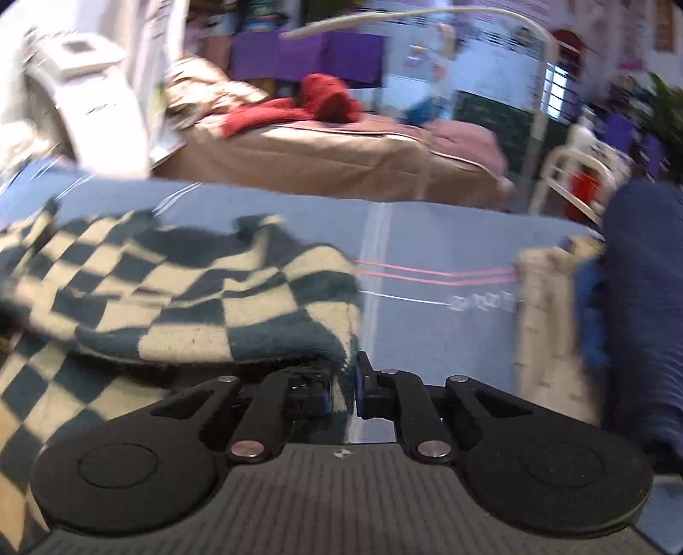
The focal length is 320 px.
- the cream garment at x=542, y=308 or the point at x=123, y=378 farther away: The cream garment at x=542, y=308
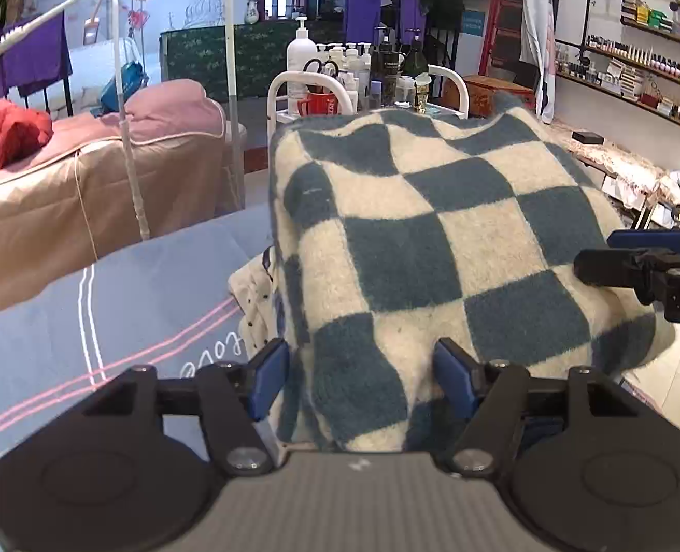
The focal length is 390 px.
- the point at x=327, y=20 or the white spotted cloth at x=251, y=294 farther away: The point at x=327, y=20
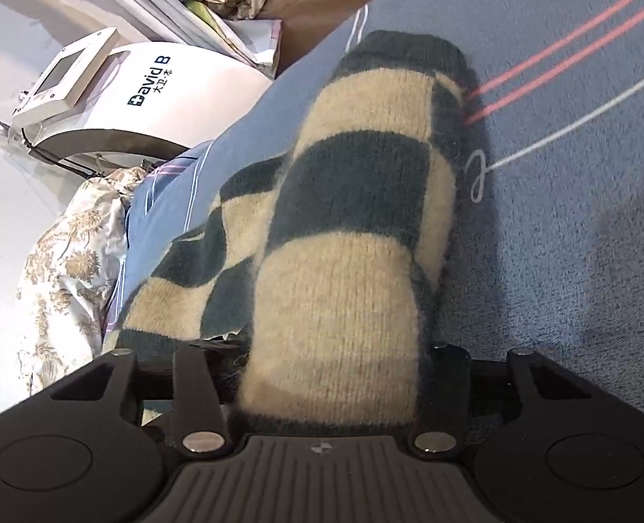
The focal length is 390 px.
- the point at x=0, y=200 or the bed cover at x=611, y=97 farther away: The point at x=0, y=200
